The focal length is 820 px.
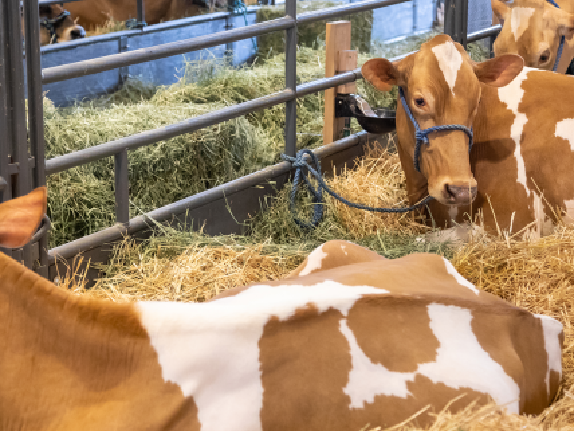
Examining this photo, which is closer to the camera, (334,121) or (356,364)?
(356,364)

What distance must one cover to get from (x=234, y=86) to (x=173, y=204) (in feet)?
6.17

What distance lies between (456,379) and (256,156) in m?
2.93

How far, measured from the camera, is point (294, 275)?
8.66 ft

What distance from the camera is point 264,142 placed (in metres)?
4.88

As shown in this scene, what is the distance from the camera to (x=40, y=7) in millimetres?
6003

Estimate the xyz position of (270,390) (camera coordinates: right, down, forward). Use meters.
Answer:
(-0.04, 0.40, 1.86)

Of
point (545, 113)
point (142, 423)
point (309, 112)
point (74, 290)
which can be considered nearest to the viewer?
point (142, 423)

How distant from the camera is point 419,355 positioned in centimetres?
202

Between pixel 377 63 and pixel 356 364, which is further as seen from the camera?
pixel 377 63

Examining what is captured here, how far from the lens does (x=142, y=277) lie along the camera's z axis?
3410mm

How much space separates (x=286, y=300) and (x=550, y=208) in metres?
2.06

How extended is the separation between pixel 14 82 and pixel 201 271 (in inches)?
40.3

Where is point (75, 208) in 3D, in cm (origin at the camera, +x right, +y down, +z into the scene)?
(-101, -3, 396)

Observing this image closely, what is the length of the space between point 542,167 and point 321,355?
2.11m

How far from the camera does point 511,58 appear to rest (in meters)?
3.47

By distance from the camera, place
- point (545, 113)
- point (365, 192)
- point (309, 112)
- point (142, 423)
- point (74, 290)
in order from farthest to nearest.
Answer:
point (309, 112) > point (365, 192) > point (545, 113) > point (74, 290) > point (142, 423)

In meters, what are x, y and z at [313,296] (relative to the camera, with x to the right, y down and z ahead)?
(0.06, 0.20, 2.00)

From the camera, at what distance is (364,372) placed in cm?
195

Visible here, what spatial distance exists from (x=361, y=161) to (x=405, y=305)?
2.81 m

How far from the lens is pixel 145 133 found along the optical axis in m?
3.59

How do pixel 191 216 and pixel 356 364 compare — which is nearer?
pixel 356 364

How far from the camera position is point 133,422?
1.75 meters
